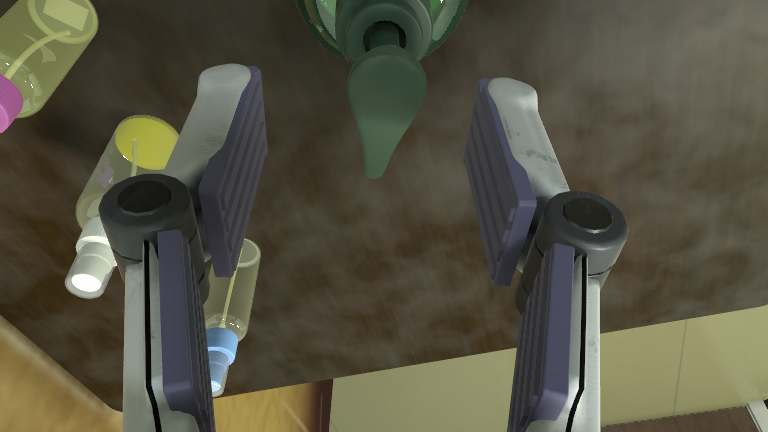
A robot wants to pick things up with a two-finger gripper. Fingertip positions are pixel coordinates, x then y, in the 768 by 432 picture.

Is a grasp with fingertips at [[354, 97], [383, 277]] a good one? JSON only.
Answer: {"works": false, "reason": "finger_hits_object"}

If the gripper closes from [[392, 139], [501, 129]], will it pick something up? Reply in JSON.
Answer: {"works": false, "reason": "finger_hits_object"}

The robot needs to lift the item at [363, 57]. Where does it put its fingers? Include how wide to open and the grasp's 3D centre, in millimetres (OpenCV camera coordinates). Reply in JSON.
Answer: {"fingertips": [[315, 74], [453, 69]], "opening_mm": 43, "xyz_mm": [0, -45, 184]}

